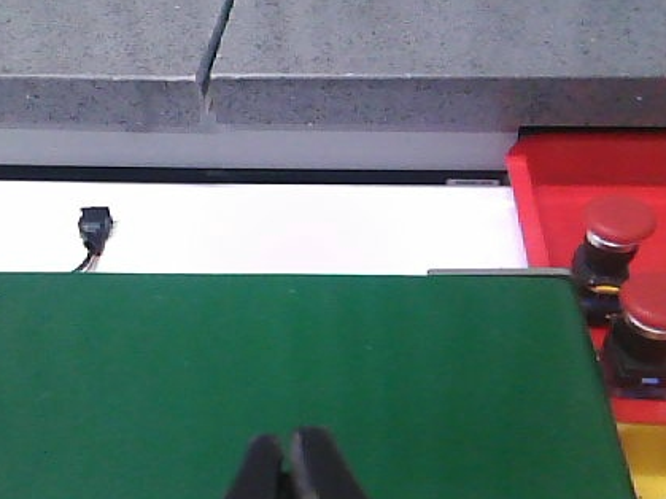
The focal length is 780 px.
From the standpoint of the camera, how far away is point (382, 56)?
554 mm

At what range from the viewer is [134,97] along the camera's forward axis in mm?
546

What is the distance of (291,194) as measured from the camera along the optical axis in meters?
0.594

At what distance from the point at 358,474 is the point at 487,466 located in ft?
0.179

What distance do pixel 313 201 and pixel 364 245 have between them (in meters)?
0.062

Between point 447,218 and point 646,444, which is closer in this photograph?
point 646,444

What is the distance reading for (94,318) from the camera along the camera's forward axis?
1.313 ft

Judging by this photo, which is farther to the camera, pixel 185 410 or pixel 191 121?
pixel 191 121

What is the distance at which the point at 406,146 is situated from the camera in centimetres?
58.6

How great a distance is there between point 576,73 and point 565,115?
0.030m

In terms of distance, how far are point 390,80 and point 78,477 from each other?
0.329 metres

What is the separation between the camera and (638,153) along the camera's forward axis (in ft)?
1.882

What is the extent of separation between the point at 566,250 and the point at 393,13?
0.721 ft

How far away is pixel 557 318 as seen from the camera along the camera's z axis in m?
0.398

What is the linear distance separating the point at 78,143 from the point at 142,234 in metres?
0.096

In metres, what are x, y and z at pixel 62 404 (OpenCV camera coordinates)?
(-0.127, 0.073, 0.360)

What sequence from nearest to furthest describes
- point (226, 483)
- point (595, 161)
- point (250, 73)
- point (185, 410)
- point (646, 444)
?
1. point (226, 483)
2. point (185, 410)
3. point (646, 444)
4. point (250, 73)
5. point (595, 161)

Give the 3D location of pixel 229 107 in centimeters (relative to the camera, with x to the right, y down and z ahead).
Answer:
(-7.3, -10.0, 55.1)

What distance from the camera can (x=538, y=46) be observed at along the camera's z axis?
1.828 ft

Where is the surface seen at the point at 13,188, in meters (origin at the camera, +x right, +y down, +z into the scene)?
(-0.251, -0.048, 0.604)

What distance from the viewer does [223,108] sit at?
552 millimetres

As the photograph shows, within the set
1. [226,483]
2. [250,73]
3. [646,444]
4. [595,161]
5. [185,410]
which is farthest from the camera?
[595,161]

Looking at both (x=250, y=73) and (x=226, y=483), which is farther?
(x=250, y=73)
